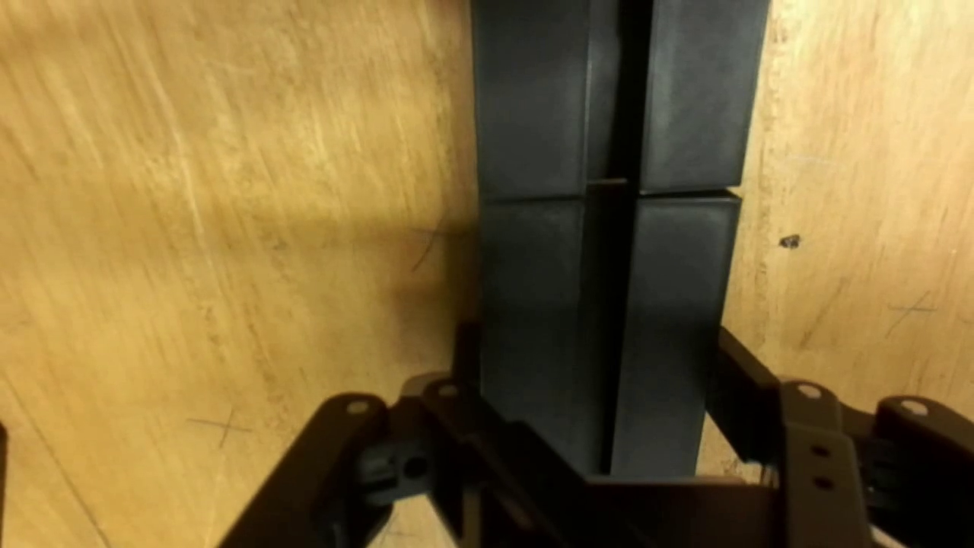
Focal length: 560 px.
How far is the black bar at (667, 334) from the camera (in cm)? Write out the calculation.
True size ≈ 2.4 cm
Endpoints: (624, 330), (715, 340)
Apparent size = sqrt((715 - 624)^2 + (340 - 330)^2) = 92 px
Distance = focal length * true size / apparent size = 560 * 2.4 / 92 = 14.6 cm
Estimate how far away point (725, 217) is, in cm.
12.9
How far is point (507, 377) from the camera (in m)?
0.142
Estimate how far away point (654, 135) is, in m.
0.122
